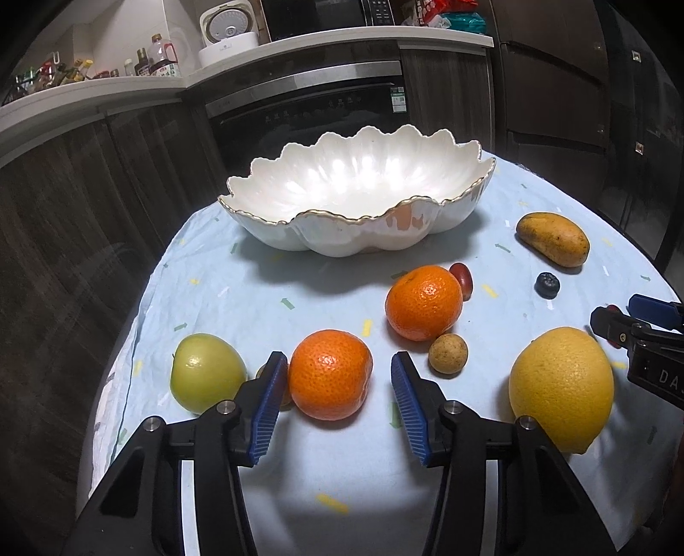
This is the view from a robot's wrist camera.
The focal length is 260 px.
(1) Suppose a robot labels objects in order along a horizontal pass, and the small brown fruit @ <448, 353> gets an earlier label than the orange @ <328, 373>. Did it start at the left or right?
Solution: right
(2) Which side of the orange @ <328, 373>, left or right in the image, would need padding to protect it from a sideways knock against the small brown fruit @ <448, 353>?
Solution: right
